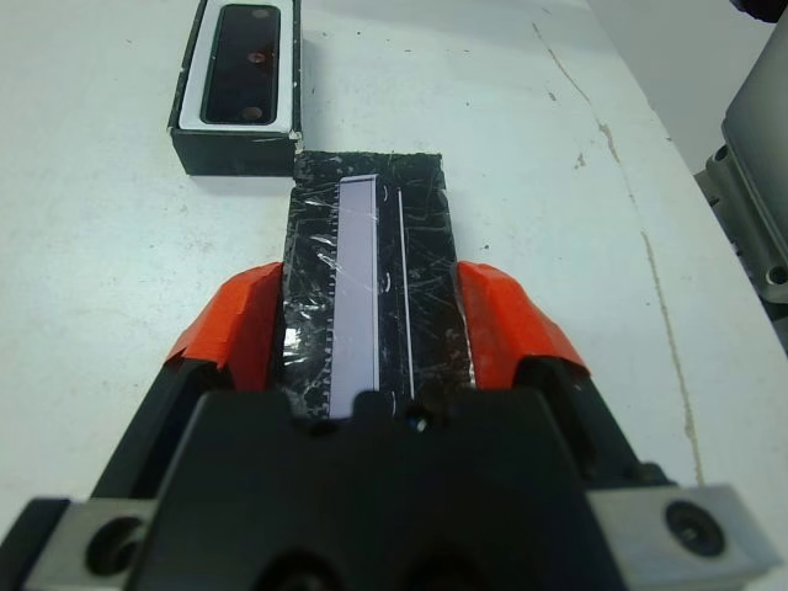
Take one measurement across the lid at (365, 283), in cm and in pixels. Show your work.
Real span ≈ 5.3 cm
Edge pixels: (283, 283), (454, 283)
Apparent span = 454 - 283 = 171 px
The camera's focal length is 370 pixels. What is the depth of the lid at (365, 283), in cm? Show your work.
Depth = focal length * real span / apparent span = 370 * 5.3 / 171 = 11.5 cm
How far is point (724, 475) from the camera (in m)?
0.121
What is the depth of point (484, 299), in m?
0.102
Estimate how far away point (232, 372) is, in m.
0.081
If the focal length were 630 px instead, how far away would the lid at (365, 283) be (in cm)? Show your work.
Depth = focal length * real span / apparent span = 630 * 5.3 / 171 = 19.5 cm
